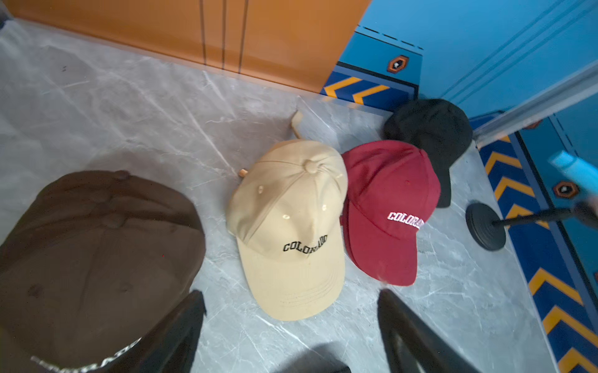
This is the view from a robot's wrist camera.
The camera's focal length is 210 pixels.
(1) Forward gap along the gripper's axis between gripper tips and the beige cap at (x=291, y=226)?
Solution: Approx. 6.3 inches.
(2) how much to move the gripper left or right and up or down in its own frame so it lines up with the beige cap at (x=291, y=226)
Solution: Left: 0.1 inches / down: 3.3 inches.
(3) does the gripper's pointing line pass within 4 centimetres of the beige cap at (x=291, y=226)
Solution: No.
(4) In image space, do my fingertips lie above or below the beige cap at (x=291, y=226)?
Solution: Below.
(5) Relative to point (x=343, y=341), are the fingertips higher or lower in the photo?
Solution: Higher.
